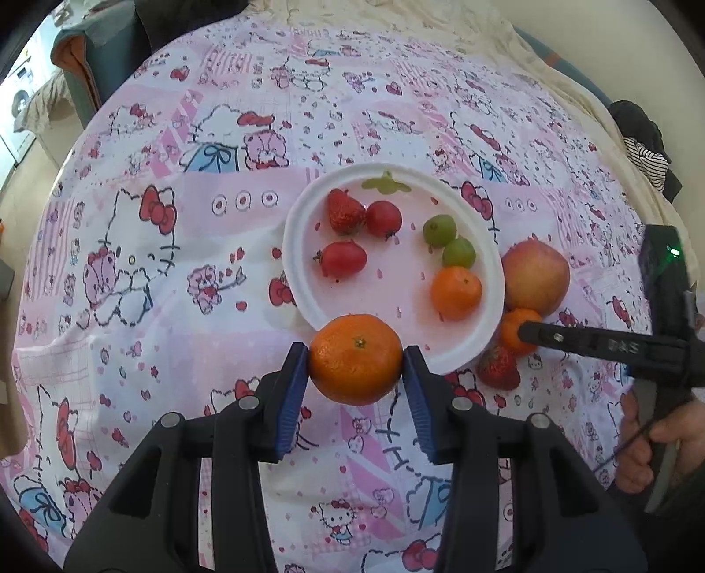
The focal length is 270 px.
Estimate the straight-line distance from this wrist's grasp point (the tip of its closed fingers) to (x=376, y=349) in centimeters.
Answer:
2.7

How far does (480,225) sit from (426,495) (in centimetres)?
24.6

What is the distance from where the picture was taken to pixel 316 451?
153 mm

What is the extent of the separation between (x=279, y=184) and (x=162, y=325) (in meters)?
0.150

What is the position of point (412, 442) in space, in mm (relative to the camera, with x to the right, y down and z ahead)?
(42, 115, 168)

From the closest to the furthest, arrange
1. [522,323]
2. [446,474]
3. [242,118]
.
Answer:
[446,474]
[522,323]
[242,118]

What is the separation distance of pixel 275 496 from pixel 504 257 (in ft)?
0.930

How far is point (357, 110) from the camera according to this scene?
298 millimetres

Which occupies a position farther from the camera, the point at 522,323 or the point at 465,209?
the point at 465,209

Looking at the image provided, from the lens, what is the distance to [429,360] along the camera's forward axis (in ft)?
0.622

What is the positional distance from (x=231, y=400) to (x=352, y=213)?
16.7 cm

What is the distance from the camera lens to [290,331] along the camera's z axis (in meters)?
0.182

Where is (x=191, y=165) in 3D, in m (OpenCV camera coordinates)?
(-0.147, -0.105, 0.196)

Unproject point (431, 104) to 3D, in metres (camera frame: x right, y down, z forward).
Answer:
(0.117, -0.271, 0.338)

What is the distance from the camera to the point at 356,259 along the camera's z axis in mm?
208

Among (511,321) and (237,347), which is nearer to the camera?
(237,347)

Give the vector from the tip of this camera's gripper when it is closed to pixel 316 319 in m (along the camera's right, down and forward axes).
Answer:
(-0.025, -0.010, 0.047)

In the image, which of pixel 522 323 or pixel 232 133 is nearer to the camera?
pixel 522 323

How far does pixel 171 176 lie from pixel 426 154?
0.885 ft

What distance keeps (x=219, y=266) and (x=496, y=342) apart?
246mm

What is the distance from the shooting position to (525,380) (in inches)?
8.13

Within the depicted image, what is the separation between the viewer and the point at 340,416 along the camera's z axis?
6.54 inches

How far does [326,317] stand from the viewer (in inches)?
7.33

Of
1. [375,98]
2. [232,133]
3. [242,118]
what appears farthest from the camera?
[375,98]

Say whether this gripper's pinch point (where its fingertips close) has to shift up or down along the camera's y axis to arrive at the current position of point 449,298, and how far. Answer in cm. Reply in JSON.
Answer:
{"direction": "up", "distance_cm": 2.3}

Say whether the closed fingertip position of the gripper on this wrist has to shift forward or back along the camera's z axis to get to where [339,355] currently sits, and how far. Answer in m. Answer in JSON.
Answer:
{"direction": "back", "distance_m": 0.025}

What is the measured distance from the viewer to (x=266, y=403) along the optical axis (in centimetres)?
7.9
